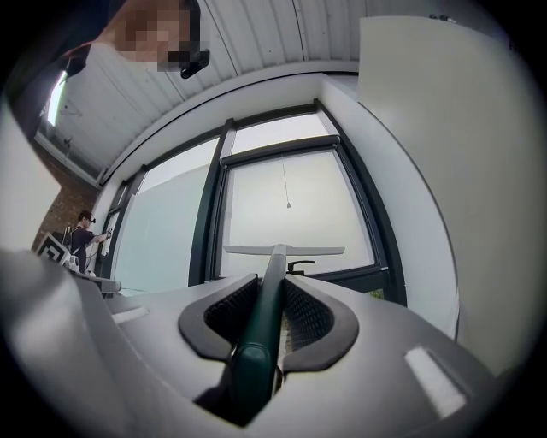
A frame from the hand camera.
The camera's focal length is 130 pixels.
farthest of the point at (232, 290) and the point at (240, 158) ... point at (240, 158)
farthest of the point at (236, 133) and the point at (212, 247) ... point at (236, 133)
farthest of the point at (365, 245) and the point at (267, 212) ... point at (267, 212)
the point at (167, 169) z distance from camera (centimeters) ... 127.5
